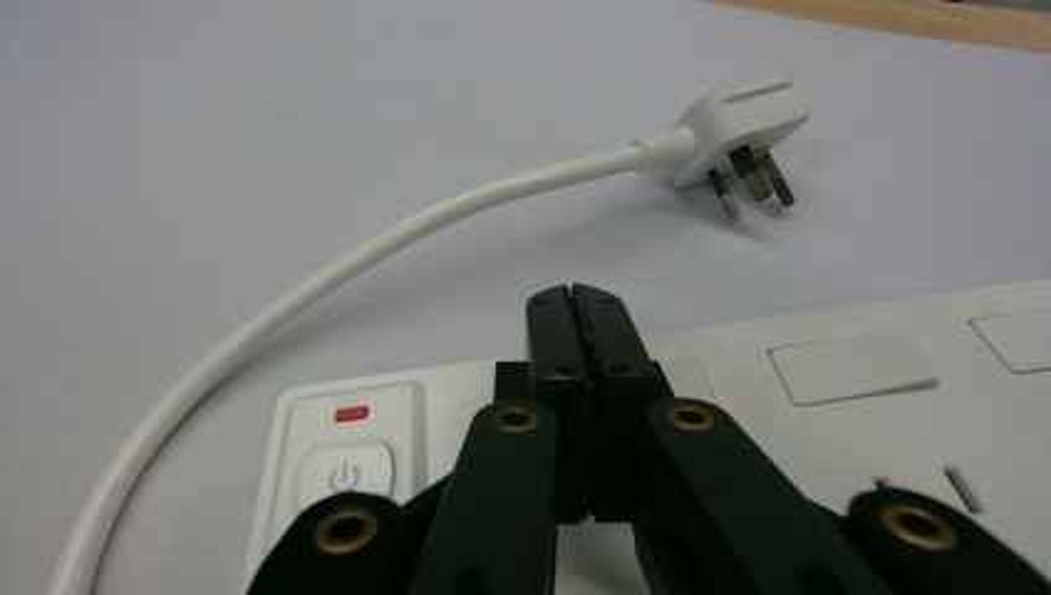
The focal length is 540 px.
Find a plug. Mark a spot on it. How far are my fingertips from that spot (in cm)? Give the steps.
Where the fingertips would meet: pixel (567, 328), depth ≈ 11.2 cm
Plug: pixel (742, 117), depth ≈ 15.4 cm
Forward = object depth - fingertip depth = 15.4 - 11.2 = 4.2 cm
Right of the fingertips ≈ 5.4 cm
Down from the fingertips ≈ -5.8 cm
Straight-line distance = √(forward² + right² + down²) = √(4.2² + 5.4² + (-5.8)²) = 9.0 cm
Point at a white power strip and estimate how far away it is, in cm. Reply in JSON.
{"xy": [888, 392], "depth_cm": 10.5}
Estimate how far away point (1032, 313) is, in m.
0.11
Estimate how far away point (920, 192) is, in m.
0.18
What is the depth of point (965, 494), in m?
0.09
